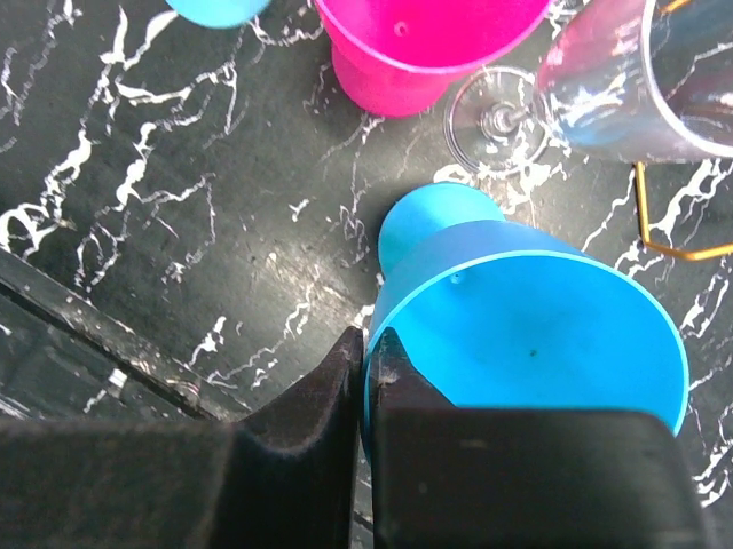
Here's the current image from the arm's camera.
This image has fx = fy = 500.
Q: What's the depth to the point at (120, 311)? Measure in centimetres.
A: ~33.1 cm.
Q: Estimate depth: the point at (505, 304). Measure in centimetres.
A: ~18.3 cm.
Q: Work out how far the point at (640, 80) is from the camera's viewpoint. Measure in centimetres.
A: ~10.8 cm.
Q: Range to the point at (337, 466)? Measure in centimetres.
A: ~7.4 cm.
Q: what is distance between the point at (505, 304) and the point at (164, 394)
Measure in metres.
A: ~0.263 m.
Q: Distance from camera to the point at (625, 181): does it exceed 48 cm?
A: No.
